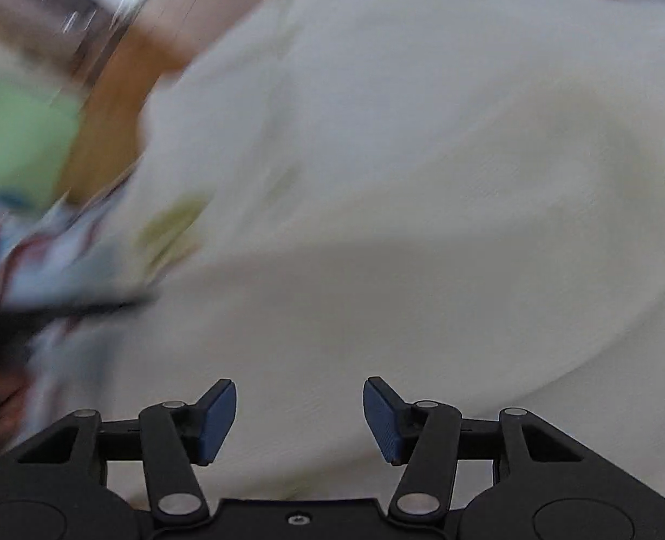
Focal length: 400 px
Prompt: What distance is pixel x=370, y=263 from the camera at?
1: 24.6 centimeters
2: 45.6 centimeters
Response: 1

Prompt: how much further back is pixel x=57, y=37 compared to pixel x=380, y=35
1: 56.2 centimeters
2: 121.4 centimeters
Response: 2

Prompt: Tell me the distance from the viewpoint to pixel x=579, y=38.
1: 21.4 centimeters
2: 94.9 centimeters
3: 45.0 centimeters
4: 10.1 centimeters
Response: 1

